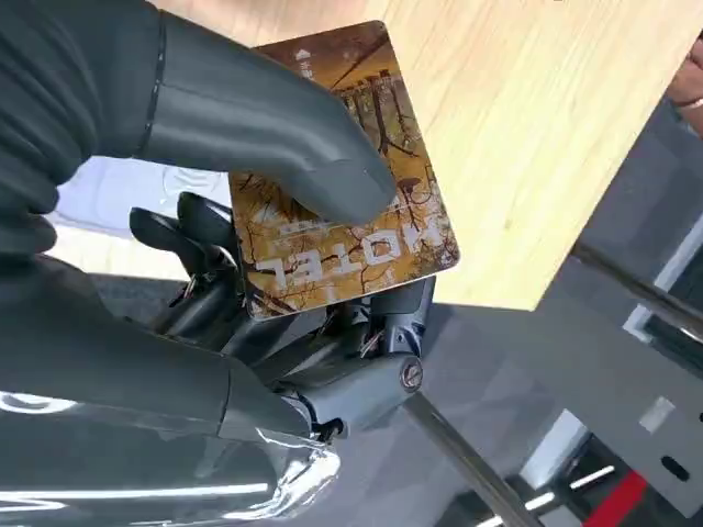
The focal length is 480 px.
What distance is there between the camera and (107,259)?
259 millimetres

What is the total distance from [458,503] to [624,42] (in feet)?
9.52

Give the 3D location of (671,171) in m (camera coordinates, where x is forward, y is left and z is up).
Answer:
(2.230, -1.572, 0.452)

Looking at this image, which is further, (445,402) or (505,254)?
(445,402)

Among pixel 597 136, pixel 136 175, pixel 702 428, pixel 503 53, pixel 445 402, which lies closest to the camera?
pixel 136 175

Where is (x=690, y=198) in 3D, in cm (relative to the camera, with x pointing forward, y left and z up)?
(249.5, -186.8, 36.2)

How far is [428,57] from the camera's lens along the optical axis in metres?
0.31

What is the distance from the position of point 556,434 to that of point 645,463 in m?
2.57

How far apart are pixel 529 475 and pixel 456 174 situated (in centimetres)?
338.6

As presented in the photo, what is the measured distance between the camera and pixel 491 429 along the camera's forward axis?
257.1 cm

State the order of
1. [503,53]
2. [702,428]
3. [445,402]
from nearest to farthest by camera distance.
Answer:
[503,53]
[702,428]
[445,402]

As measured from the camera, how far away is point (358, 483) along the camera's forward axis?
6.666 ft

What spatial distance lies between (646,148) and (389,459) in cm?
177.8

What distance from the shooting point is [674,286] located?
3.00m

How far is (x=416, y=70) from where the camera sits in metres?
0.31

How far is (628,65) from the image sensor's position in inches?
16.78

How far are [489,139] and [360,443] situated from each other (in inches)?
67.67

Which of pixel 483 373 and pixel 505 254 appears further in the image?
pixel 483 373

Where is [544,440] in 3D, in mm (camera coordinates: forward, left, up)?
(3143, -1315, -1210)

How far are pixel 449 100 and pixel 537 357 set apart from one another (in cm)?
82.1

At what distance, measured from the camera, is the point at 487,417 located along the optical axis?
244.1cm

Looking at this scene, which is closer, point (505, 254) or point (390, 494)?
point (505, 254)

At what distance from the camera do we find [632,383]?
86.0cm
